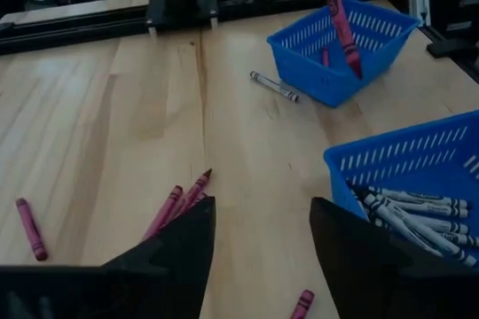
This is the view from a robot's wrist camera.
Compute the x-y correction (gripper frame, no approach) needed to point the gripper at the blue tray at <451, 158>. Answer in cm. Right: 18.5 centimeters, down: 3.1 centimeters
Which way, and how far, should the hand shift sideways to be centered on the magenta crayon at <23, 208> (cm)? Left: 22.5 centimeters
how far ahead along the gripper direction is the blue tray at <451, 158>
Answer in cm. 15.2 centimeters
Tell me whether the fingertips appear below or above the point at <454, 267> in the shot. Above
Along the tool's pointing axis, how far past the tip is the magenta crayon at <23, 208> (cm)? 15.2 centimeters
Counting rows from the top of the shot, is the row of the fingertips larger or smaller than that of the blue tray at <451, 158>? Larger
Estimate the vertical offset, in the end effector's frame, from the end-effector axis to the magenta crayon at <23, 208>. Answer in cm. Down: 8.4 centimeters
